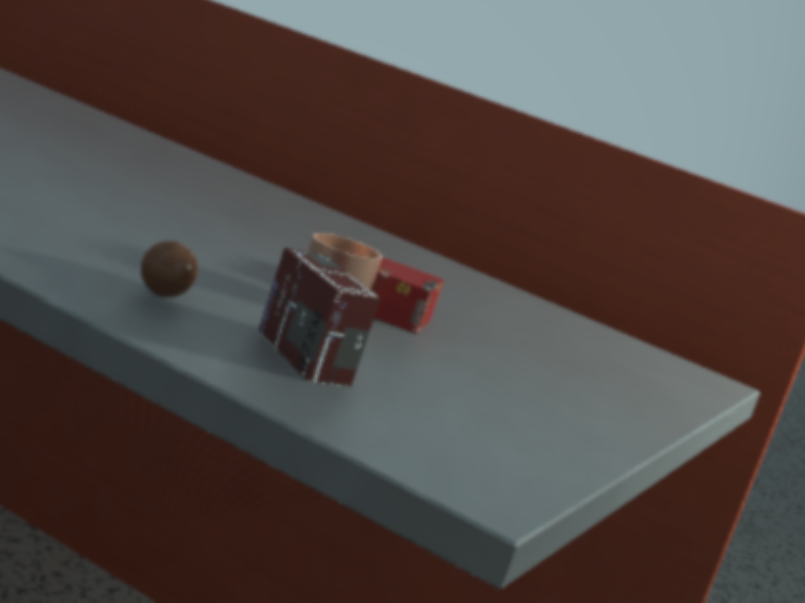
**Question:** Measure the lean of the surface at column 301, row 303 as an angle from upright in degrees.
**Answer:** 0 degrees

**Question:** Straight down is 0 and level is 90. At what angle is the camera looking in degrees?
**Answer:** 77 degrees

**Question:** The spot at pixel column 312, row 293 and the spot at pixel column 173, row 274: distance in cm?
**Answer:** 11 cm

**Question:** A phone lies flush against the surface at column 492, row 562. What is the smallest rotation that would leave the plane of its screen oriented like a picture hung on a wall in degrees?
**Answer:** 0 degrees

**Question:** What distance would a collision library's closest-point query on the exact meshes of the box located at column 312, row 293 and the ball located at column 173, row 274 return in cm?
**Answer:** 6 cm

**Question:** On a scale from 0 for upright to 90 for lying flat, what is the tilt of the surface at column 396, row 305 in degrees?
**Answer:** 0 degrees

